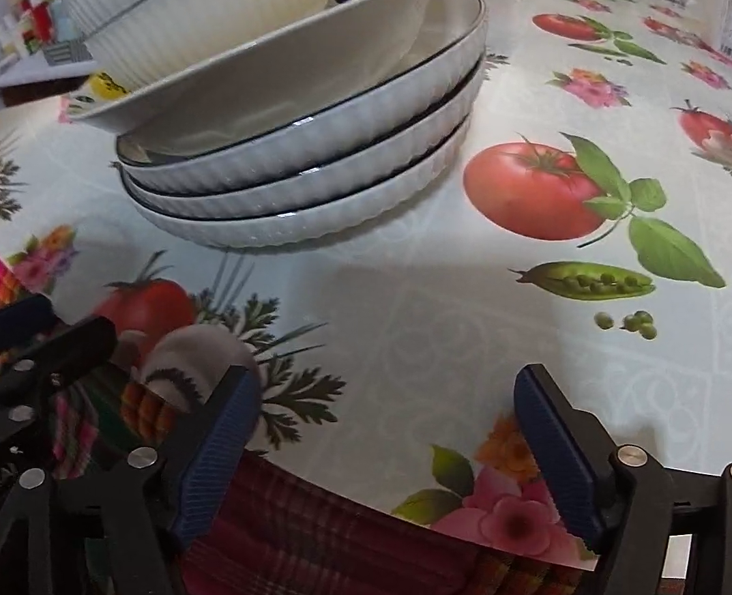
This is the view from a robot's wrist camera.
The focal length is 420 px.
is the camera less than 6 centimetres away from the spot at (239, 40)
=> No.
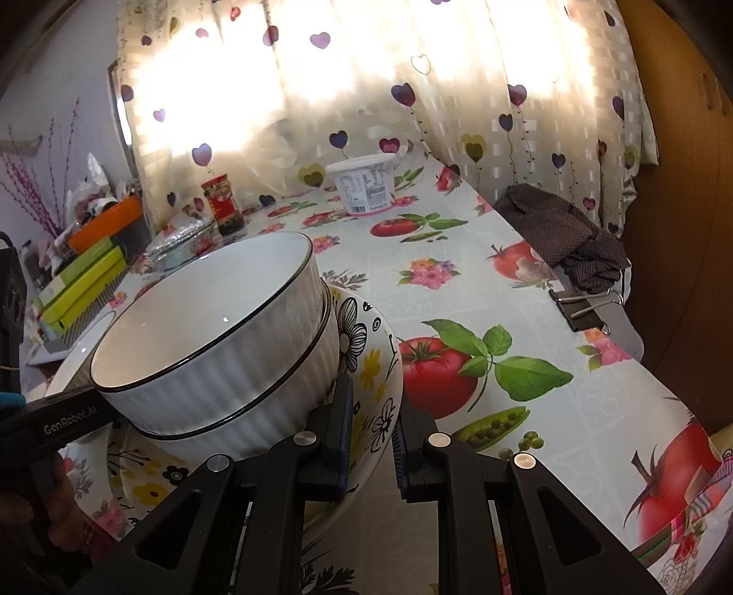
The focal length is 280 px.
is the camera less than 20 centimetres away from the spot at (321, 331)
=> Yes.
